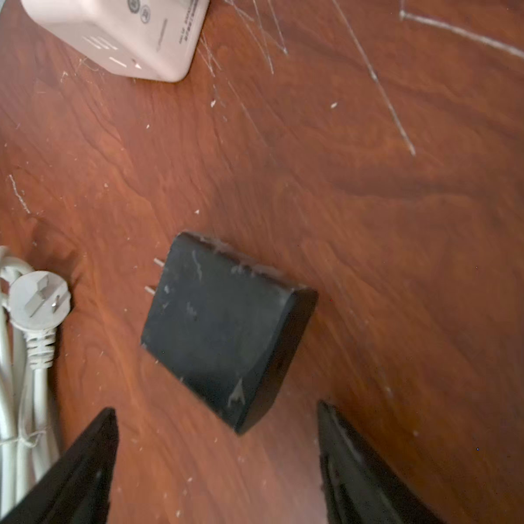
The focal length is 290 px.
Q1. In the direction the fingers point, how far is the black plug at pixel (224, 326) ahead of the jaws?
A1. Roughly 1.3 cm.

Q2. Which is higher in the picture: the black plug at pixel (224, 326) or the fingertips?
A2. The black plug at pixel (224, 326).

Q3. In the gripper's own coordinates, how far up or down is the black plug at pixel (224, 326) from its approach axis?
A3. Up: 2.7 cm.

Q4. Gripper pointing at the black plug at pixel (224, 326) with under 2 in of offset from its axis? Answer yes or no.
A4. Yes.

